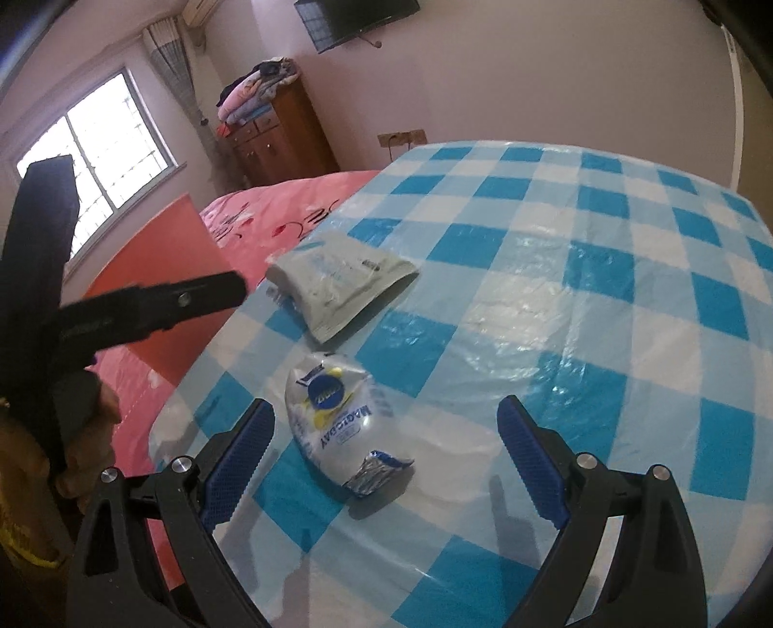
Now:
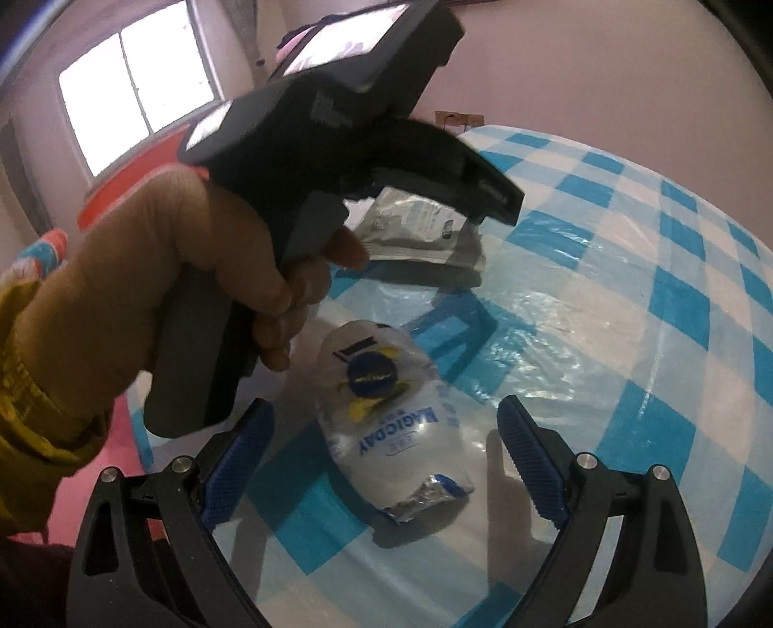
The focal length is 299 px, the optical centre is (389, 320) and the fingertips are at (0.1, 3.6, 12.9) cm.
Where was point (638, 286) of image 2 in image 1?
[553, 264]
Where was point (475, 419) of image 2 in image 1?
[410, 409]
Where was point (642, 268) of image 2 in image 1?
[556, 247]
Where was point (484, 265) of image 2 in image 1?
[409, 285]
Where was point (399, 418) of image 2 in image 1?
[344, 417]
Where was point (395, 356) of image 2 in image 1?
[339, 375]
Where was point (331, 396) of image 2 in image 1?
[300, 412]
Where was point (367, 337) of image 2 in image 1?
[318, 365]
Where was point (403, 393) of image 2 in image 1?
[349, 400]
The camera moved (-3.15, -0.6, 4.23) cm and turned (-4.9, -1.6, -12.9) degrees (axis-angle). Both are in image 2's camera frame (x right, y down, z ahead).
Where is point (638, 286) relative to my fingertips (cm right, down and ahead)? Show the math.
Match in image 1: (553, 264)
Lens distortion: too large to triangulate
Estimated depth ≈ 14.5 cm
Right of the camera ≈ 16.6 cm
Down from the camera ≈ -2.3 cm
Offset = (right, down, depth) - fingertips = (16.6, -2.3, 14.5) - (0.1, 3.6, 12.9) = (16.5, -5.9, 1.6) cm
Would closing now pinch that exact spot? no
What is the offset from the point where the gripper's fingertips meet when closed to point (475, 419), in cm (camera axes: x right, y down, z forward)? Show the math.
Match in image 1: (410, 409)
Lens distortion: too large to triangulate
Estimated depth ≈ 12.3 cm
Right of the camera ≈ 3.8 cm
Down from the camera ≈ 4.4 cm
Offset = (right, down, depth) - fingertips = (3.8, 4.4, 12.3) - (0.1, 3.6, 12.9) = (3.7, 0.8, -0.6) cm
Would closing now pinch that exact spot? maybe
